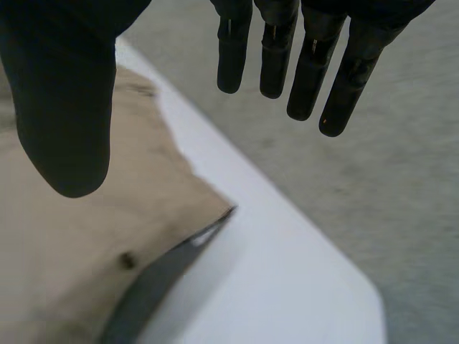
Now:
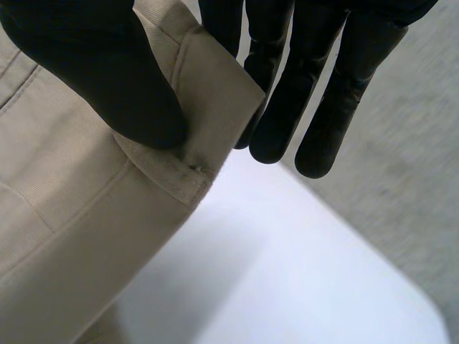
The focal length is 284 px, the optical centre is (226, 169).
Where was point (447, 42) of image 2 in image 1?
[389, 65]
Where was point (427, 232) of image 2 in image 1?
[371, 226]
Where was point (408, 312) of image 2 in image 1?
[352, 293]
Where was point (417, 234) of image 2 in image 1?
[364, 227]
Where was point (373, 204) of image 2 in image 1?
[328, 201]
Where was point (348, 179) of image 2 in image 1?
[308, 178]
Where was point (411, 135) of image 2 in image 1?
[360, 141]
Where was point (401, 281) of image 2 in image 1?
[350, 268]
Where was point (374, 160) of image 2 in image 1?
[330, 162]
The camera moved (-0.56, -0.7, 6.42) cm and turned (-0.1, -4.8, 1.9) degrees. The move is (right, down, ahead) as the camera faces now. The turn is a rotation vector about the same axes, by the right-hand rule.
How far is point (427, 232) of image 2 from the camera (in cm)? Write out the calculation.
Match in image 1: (371, 226)
Lens distortion: small
Without the rotation = (371, 226) rotated by (0.1, 4.8, -1.9) degrees = (404, 223)
Parallax in x = 404 − 427 = -23 px
Pixels from centre = 404 − 226 = 178 px
Depth = (focal length × move right − pixels from centre × move ahead) ÷ parallax = (284 × (-0.56) − 178 × 6.42) ÷ (-23) = (-159.04 − 1142.76) ÷ (-23) = -1301.8 ÷ (-23) = 56.6 cm
